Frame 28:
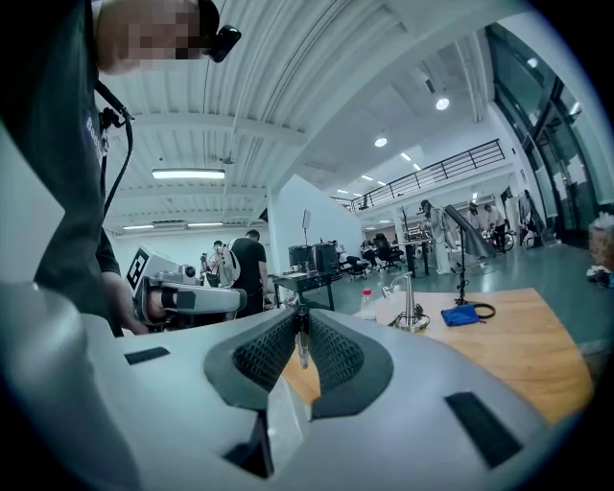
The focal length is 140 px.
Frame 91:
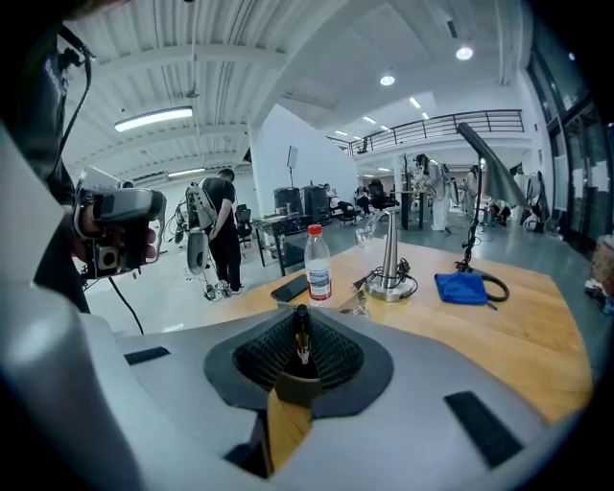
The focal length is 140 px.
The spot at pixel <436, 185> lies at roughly 1.9 m from the camera.
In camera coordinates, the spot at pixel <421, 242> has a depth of 1.9 m.
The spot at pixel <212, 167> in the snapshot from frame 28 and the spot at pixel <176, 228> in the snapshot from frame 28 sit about 3.1 m from each other.
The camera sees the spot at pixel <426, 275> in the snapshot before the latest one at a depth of 2.4 m.
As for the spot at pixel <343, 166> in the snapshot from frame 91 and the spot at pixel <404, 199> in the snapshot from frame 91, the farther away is the spot at pixel <343, 166> in the snapshot from frame 91.
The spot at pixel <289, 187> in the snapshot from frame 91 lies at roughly 3.1 m from the camera.
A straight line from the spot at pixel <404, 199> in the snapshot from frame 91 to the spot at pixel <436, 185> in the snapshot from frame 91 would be 0.7 m long.
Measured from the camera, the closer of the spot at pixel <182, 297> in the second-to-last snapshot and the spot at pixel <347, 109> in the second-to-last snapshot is the spot at pixel <182, 297> in the second-to-last snapshot.
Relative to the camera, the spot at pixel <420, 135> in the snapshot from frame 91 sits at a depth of 3.3 m.
